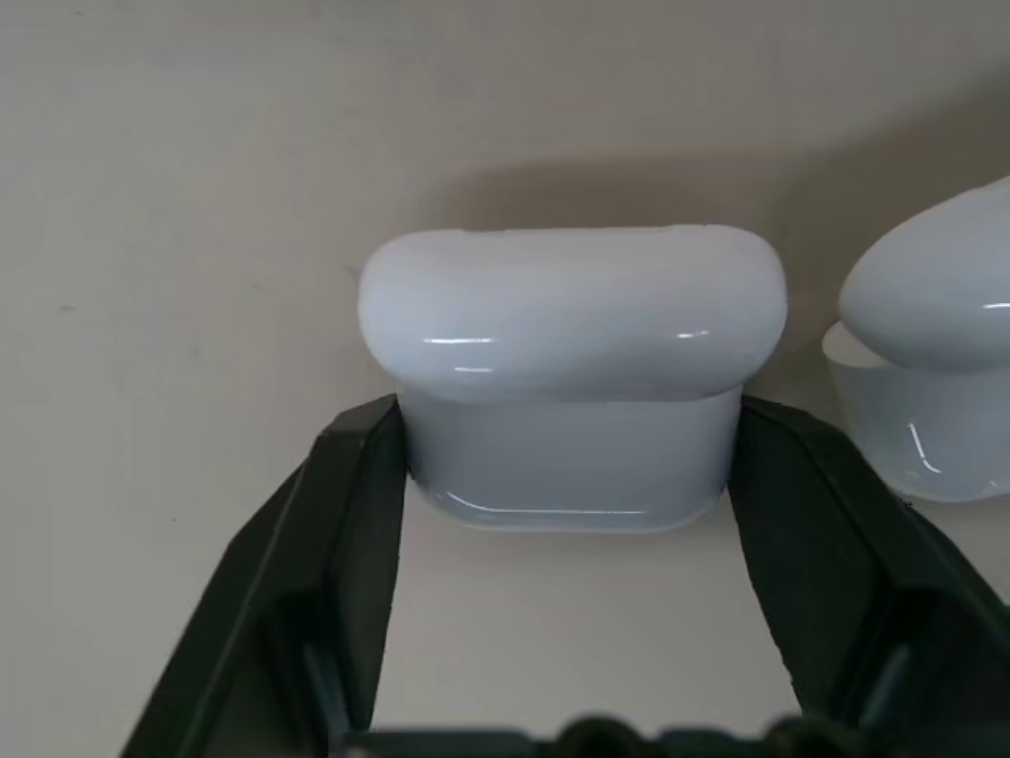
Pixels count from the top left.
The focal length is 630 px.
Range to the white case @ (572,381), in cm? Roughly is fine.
Roughly 7 cm from the viewpoint.
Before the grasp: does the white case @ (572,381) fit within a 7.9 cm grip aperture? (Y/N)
Y
